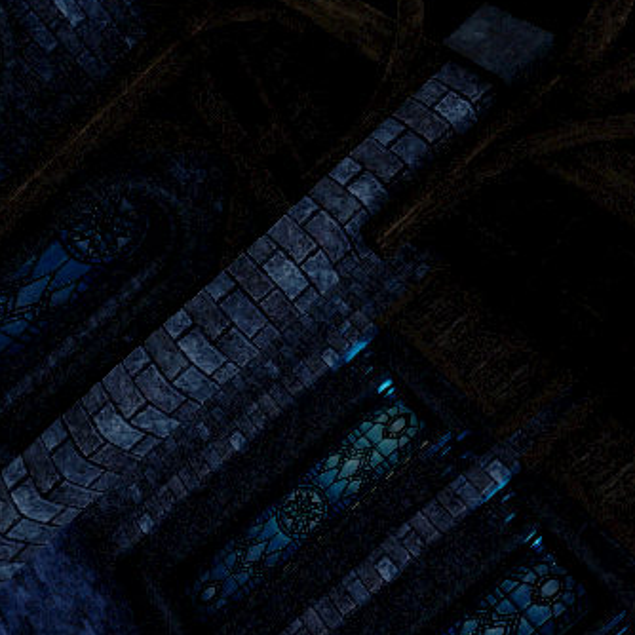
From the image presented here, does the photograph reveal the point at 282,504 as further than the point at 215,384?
Yes

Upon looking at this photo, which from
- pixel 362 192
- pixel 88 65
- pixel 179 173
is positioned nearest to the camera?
pixel 362 192

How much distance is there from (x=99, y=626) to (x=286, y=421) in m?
3.95

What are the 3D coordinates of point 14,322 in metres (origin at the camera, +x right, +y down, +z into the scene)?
(-4.02, 0.11, 8.09)

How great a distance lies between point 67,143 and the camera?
6.35 m

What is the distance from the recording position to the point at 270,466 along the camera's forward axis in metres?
9.19

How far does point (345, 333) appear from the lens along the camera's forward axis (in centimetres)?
952

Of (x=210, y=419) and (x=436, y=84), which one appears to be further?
(x=210, y=419)

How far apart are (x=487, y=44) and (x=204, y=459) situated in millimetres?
7004

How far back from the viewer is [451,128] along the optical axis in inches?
174

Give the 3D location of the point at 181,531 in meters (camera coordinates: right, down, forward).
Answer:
(-2.15, 3.40, 9.20)

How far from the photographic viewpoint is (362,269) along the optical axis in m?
10.0

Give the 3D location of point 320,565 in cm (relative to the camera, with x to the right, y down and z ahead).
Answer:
(3, 354, 822)

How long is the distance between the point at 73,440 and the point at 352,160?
9.32 ft

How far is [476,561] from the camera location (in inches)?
298

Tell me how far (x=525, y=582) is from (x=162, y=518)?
539 centimetres

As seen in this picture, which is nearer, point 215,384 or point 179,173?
point 215,384

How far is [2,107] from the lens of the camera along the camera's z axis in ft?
19.5

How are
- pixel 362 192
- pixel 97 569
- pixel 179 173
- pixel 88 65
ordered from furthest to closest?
pixel 97 569 > pixel 179 173 > pixel 88 65 > pixel 362 192

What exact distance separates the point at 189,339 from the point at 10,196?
322 cm

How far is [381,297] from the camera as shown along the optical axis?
378 inches

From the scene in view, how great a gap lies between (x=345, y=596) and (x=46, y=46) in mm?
7043

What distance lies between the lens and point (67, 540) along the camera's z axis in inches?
352
